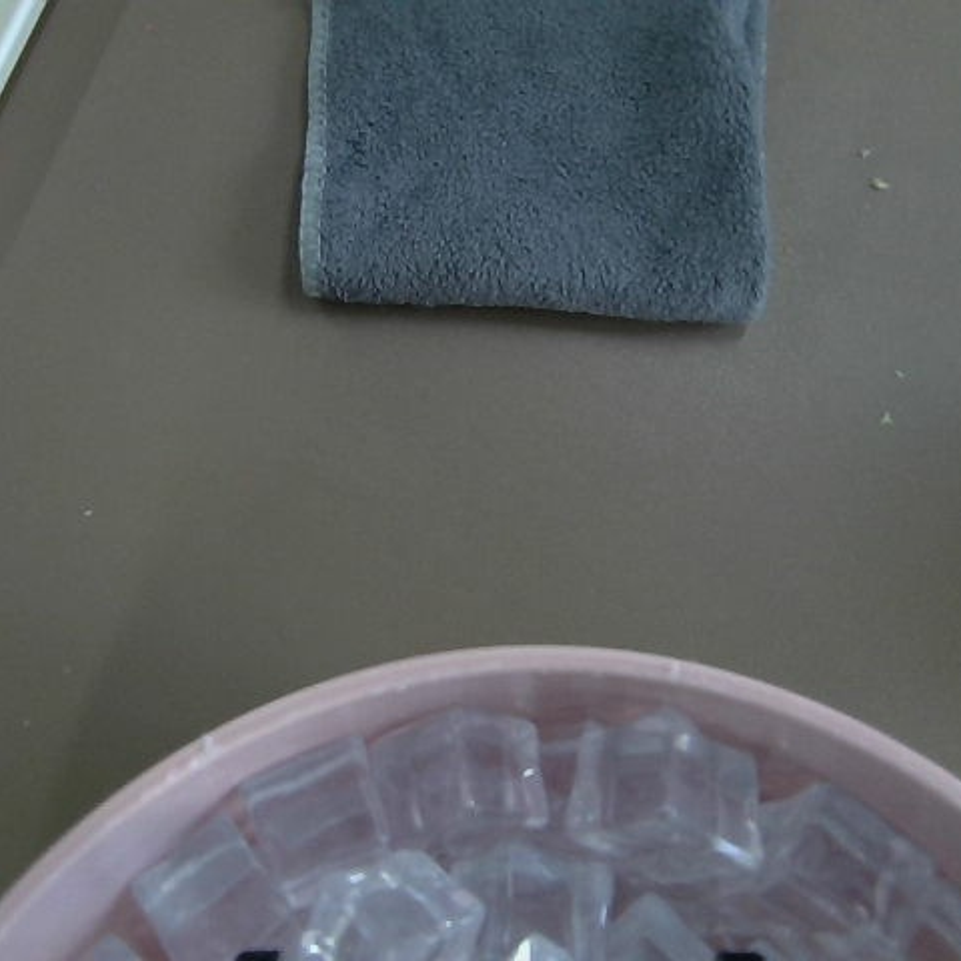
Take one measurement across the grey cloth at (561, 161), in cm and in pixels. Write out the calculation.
Actual size ~ 12.0 cm
Edges: (307, 161), (761, 161)
Size in the image = 761 - 307 = 454 px
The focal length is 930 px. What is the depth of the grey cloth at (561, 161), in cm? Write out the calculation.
Distance from the camera = focal length * actual size / size in the image = 930 * 12.0 / 454 = 24.6 cm
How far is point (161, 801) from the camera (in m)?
0.133
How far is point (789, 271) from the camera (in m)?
0.255
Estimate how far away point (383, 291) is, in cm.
24.4
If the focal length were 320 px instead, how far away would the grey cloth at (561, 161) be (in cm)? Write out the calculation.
Distance from the camera = focal length * actual size / size in the image = 320 * 12.0 / 454 = 8.5 cm
